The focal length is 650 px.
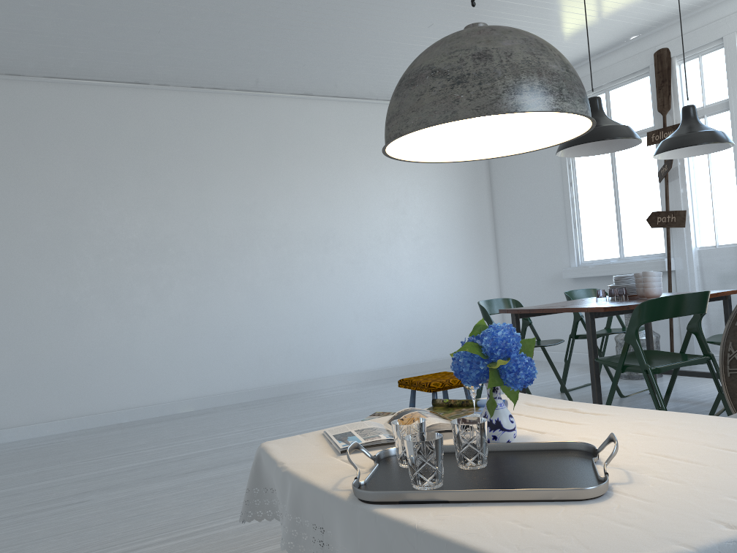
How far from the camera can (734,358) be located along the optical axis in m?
3.85

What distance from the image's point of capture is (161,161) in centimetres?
729

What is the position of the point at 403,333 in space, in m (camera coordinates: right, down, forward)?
(0.47, 0.76, 8.66)

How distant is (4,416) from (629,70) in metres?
7.54

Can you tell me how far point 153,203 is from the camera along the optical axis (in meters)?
7.22

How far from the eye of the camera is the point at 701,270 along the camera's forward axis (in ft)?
22.0

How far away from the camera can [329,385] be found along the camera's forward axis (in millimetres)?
8074

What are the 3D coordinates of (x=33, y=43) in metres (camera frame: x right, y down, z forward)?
(-3.03, -2.11, 5.92)

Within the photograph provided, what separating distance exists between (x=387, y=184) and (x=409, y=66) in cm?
692

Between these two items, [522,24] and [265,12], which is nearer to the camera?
[265,12]

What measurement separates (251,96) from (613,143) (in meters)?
4.36

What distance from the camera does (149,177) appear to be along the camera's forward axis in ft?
23.7

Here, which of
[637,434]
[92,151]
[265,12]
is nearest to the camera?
[637,434]

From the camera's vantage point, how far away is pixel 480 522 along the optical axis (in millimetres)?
1282

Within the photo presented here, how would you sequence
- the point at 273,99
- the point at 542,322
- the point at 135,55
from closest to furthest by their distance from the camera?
the point at 135,55 → the point at 273,99 → the point at 542,322

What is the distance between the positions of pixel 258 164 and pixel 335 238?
1.32 meters

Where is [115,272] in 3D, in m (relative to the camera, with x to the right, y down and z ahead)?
(-2.73, -0.04, 6.99)

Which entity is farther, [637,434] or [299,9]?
[299,9]

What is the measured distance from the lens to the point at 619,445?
1.74 meters

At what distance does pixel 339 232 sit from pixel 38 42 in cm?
386

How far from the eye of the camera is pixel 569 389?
21.1ft

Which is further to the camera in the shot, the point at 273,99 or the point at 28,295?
the point at 273,99

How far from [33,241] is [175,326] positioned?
168cm
